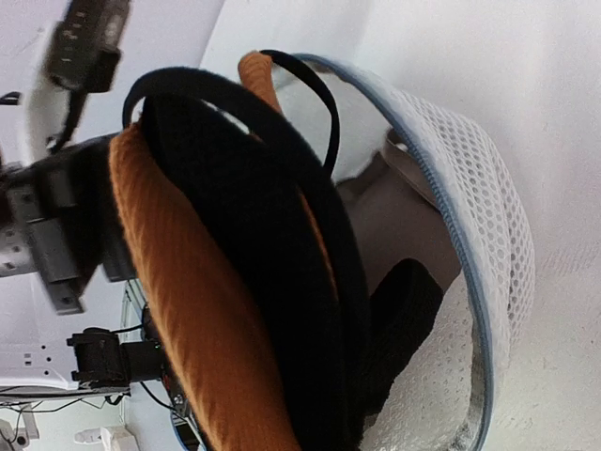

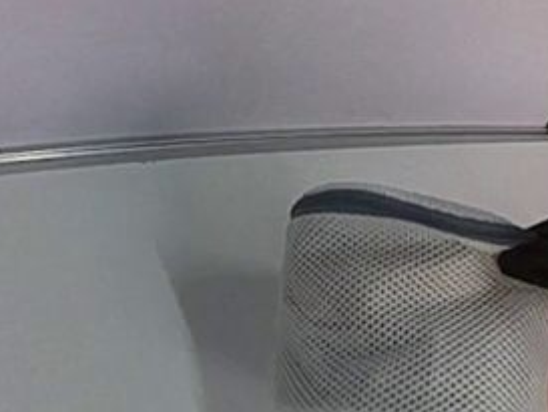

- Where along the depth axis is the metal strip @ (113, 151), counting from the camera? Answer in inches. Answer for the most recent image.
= 25.2
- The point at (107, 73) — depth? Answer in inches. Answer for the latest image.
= 24.1
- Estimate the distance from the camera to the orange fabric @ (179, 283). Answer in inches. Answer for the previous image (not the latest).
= 2.2
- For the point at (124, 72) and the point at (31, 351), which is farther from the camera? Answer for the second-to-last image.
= point at (124, 72)
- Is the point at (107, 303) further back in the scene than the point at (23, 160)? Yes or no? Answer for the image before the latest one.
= yes
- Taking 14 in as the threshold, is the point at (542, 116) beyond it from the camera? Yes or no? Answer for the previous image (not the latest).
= no
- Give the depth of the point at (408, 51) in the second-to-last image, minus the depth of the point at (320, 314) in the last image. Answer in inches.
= -6.6
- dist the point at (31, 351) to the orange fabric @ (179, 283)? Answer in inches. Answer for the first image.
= 16.6
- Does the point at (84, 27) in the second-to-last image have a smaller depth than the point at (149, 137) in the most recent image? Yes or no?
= yes
